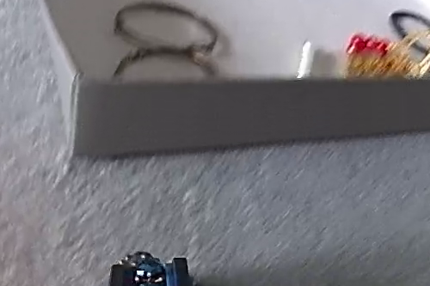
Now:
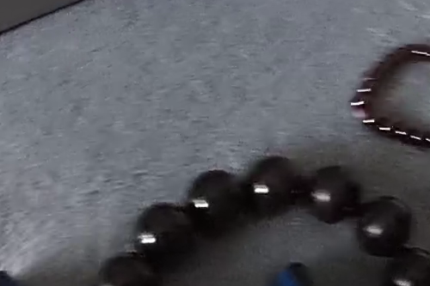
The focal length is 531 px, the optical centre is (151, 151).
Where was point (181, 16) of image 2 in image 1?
[387, 180]
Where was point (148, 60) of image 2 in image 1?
[366, 211]
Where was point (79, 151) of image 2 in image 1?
[319, 271]
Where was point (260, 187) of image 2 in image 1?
out of view
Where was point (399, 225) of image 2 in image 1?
out of view
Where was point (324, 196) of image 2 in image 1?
out of view
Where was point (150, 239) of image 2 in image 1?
out of view
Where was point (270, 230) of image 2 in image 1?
out of view
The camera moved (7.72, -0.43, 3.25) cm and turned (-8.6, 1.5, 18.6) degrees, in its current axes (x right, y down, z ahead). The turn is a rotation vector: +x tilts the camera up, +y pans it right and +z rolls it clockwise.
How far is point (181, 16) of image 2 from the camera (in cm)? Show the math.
Match in image 1: (387, 180)
Lens distortion: too large to triangulate
Estimated depth ≈ 17.3 cm
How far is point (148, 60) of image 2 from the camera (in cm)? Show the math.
Match in image 1: (366, 211)
Lens distortion: too large to triangulate
Estimated depth ≈ 16.1 cm
